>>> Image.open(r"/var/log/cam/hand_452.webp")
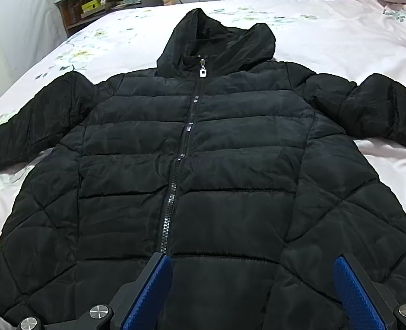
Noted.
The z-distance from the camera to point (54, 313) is 218 millimeters.
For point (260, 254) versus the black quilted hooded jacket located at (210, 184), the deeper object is the black quilted hooded jacket located at (210, 184).
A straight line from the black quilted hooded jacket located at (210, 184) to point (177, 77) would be 303 millimeters long.
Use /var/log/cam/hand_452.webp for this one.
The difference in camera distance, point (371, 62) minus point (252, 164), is 242 millimeters.
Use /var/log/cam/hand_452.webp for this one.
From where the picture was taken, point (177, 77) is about 516 millimeters away.
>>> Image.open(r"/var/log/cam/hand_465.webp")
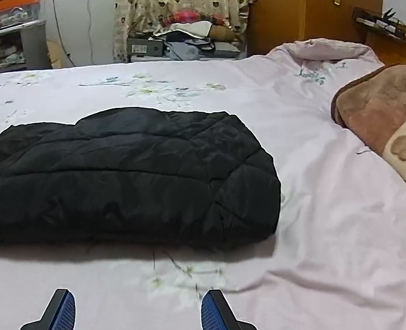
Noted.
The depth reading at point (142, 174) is 370 millimeters.
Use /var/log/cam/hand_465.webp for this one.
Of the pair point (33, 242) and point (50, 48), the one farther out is point (50, 48).
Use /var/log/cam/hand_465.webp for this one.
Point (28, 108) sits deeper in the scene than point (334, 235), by 338 millimeters.
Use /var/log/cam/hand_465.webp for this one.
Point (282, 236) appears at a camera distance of 423 millimeters.
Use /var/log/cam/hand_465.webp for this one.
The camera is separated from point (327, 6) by 1286 millimeters.
